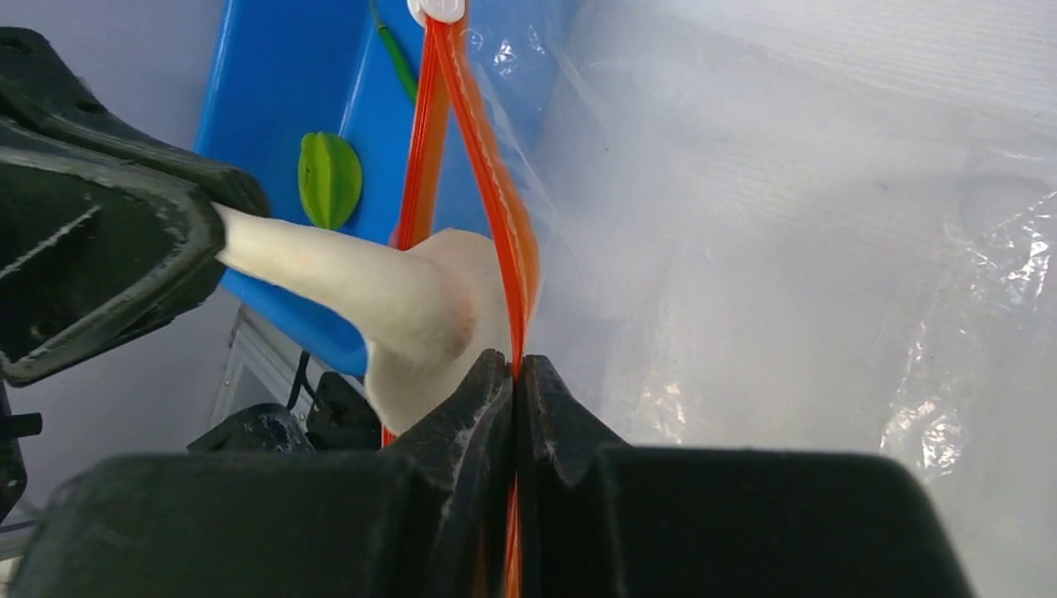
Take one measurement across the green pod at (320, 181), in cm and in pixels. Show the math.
True span: about 5.9 cm
Edge pixels: (298, 181), (362, 181)
Span in the image = 362 - 298 = 64 px
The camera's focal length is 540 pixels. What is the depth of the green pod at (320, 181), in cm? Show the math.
Depth = focal length * true span / span in the image = 540 * 5.9 / 64 = 49.8 cm
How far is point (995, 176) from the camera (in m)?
0.255
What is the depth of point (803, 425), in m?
0.298
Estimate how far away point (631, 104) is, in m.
0.369
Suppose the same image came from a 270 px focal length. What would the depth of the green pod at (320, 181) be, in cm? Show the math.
Depth = focal length * true span / span in the image = 270 * 5.9 / 64 = 24.9 cm
